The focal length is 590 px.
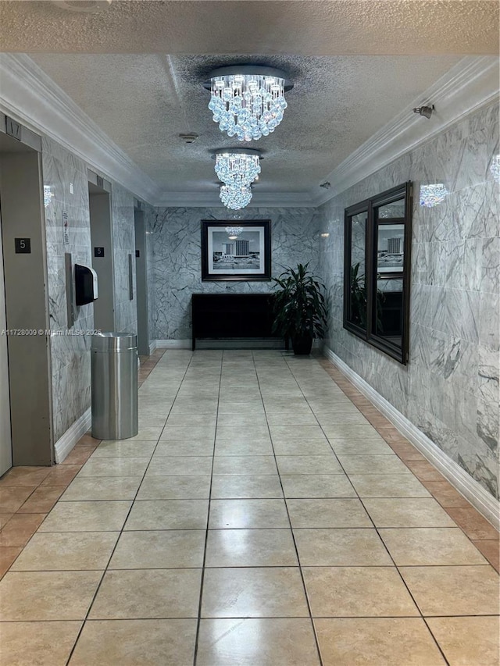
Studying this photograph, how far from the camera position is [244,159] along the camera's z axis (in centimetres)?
586

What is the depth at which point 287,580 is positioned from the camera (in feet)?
9.05

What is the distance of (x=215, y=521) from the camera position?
340 cm

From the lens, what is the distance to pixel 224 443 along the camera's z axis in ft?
16.0

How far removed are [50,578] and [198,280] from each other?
7633 mm

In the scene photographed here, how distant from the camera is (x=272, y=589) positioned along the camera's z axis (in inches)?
105

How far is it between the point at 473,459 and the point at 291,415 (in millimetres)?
2317

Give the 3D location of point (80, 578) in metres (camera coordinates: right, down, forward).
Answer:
(-0.80, 1.16, 2.79)

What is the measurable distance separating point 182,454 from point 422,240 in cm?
250

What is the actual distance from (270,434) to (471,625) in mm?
2782

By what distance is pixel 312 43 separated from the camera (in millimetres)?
2408

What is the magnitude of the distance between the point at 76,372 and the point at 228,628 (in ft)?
10.1

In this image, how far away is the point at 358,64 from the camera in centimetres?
341

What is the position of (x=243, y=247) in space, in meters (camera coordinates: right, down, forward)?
(-0.11, -1.46, 10.14)

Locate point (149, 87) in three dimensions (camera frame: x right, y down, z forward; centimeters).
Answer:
(-65, -159, 383)

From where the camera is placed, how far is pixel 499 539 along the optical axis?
314 cm

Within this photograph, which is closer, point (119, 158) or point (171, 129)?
point (171, 129)

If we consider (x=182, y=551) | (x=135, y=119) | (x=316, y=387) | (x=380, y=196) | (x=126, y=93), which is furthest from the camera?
(x=316, y=387)

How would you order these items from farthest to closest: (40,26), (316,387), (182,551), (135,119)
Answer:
(316,387), (135,119), (182,551), (40,26)

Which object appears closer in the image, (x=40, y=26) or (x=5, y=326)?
(x=40, y=26)

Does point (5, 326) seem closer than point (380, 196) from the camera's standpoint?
Yes

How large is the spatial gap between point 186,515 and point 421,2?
281cm

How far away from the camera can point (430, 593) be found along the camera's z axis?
2658mm
